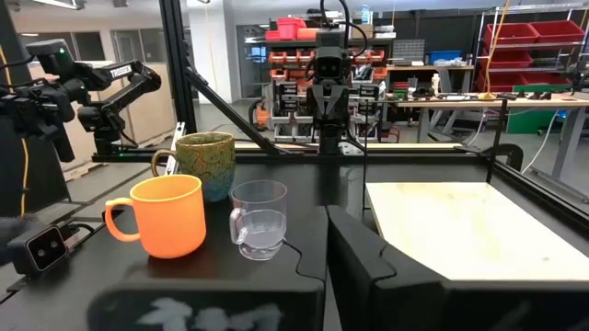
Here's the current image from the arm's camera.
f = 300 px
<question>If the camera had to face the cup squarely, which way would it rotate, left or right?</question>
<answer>Left</answer>
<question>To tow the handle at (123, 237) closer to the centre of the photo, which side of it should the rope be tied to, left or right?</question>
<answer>Right</answer>
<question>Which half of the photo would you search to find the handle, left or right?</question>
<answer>Left</answer>
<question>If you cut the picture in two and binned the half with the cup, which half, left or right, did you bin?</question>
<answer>Left</answer>
